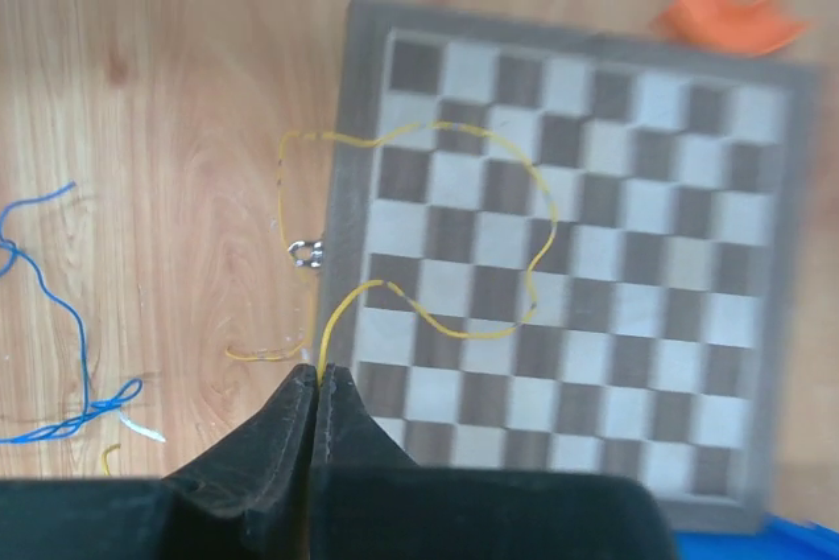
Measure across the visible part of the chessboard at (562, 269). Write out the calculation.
Actual span ≈ 28.5 cm
Edge pixels: (325, 242), (789, 295)
Apparent span = √((789 - 325)² + (295 - 242)²) = 467 px
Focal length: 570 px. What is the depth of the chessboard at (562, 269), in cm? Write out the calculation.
Distance from the camera = focal length × actual span / apparent span = 570 × 28.5 / 467 = 34.8 cm
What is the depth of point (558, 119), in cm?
32.6
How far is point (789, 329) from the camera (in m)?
0.37
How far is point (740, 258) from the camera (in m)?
0.34
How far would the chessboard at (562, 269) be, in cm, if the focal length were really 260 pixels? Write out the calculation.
Distance from the camera = focal length × actual span / apparent span = 260 × 28.5 / 467 = 15.9 cm
